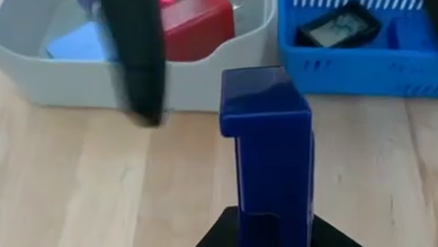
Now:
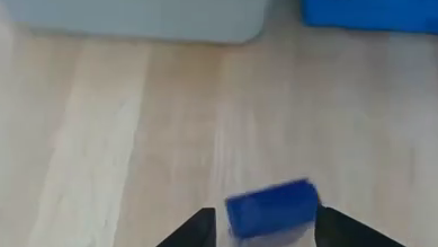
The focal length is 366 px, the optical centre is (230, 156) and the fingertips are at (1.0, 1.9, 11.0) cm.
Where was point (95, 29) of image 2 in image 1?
[101, 104]
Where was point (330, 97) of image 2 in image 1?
[314, 157]
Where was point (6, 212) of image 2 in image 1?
out of view
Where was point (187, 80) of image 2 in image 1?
[186, 147]
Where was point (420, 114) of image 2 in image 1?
[394, 168]
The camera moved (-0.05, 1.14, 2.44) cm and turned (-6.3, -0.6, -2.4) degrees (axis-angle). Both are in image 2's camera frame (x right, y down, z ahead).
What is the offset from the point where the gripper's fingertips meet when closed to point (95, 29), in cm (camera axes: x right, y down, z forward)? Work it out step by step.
Same point in image 1: (101, 104)
Lens distortion: small
Without the rotation = (101, 104) rotated by (6.3, 0.6, 2.4) degrees = (106, 57)
Shift in y = 57 - 29 = 28 px
Pixels from centre = 57 - 156 = -99 px
Depth = (focal length * move down - pixels from centre * move ahead) / shift = (366 * 1.14 - (-99) * 2.44) / 28 = (417.24 - (-241.56)) / 28 = 658.8 / 28 = 23.5 cm
Right of the camera = (x - centre x) * depth / focal length = (95 - 230) * 23.5 / 366 = -8.7 cm
Down from the camera = (y - centre y) * depth / focal length = (29 - 156) * 23.5 / 366 = -8.2 cm
From the fingertips = (right, down, depth) - fingertips = (-8.7, -8.2, 23.5) - (1.0, 1.9, 11.0) = (-9.7, -10.1, 12.5) cm
Would the fingertips close on that exact spot? no
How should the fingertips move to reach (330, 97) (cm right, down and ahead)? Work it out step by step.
Same point in image 1: (314, 157)
Lens distortion: small
Without the rotation = (314, 157) rotated by (6.3, 0.6, 2.4) degrees = (319, 120)
Shift in y = 120 - 97 = 23 px
Pixels from centre = 120 - 156 = -36 px
Depth = (focal length * move down - pixels from centre * move ahead) / shift = (366 * 1.14 - (-36) * 2.44) / 23 = (417.24 - (-87.84)) / 23 = 505.08 / 23 = 22.0 cm
Right of the camera = (x - centre x) * depth / focal length = (330 - 230) * 22.0 / 366 = 6.0 cm
Down from the camera = (y - centre y) * depth / focal length = (97 - 156) * 22.0 / 366 = -3.5 cm
From the fingertips = (right, down, depth) - fingertips = (6.0, -3.5, 22.0) - (1.0, 1.9, 11.0) = (5.0, -5.4, 11.0) cm
Would the fingertips close on that exact spot? no
